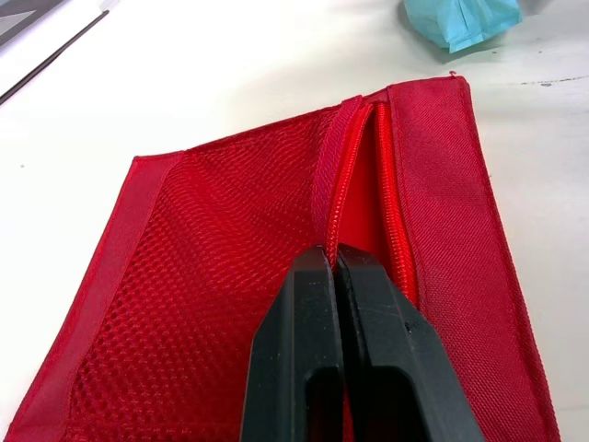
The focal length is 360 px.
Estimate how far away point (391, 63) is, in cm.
23.2
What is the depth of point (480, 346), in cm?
9.4
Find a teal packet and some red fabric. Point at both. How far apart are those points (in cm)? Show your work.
Teal packet: pixel (456, 25), depth ≈ 20.4 cm
Red fabric: pixel (212, 221), depth ≈ 15.2 cm
Offset across the image ≈ 17.0 cm
Depth offset = 20.4 - 15.2 = 5.2 cm
Total distance = √(offset across the image² + depth offset²) = √(17.0² + 5.2²) = 17.8 cm
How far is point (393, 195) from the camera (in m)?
0.12
